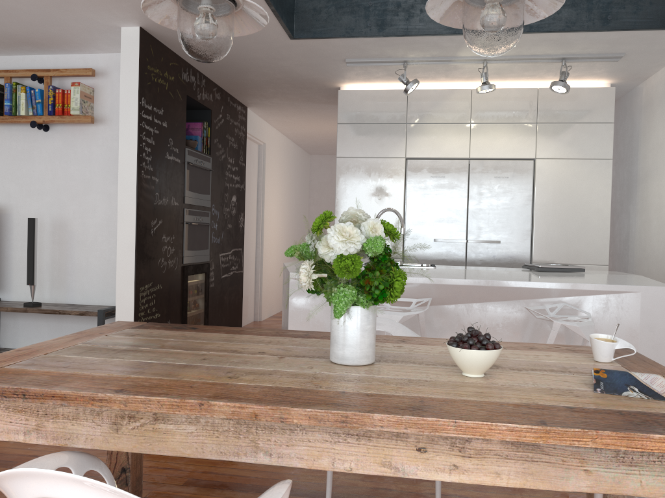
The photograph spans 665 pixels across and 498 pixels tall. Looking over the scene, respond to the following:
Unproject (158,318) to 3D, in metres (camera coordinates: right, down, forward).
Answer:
(-1.32, 0.53, 4.38)

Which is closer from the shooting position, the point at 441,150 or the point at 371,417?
the point at 371,417

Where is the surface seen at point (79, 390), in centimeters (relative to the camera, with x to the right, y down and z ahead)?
(-56, 32, 128)

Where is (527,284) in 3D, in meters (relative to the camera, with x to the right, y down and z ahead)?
(1.09, 0.20, 3.22)

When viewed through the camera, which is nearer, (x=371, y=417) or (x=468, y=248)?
(x=371, y=417)

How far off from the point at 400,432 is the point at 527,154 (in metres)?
4.36

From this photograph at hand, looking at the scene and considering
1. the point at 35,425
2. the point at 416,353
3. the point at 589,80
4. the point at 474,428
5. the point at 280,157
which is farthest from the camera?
the point at 280,157

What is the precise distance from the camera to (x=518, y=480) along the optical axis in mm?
1179

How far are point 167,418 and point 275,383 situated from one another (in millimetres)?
256

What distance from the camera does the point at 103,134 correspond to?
461 centimetres

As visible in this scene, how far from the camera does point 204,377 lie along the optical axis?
4.68ft

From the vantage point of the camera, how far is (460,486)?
2.55m

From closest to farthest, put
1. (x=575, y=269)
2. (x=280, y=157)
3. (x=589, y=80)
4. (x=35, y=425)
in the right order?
(x=35, y=425), (x=575, y=269), (x=589, y=80), (x=280, y=157)

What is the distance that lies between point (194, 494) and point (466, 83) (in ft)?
13.7

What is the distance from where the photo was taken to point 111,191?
461 cm

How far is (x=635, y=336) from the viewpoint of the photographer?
10.3ft

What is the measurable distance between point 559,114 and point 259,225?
3753 mm

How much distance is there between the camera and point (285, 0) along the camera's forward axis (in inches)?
151

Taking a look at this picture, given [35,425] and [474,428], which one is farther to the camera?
[35,425]

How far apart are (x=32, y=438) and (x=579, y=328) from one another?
2.41 m

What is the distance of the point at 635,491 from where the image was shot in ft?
3.76

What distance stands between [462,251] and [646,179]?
1.62m

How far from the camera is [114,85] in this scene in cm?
459
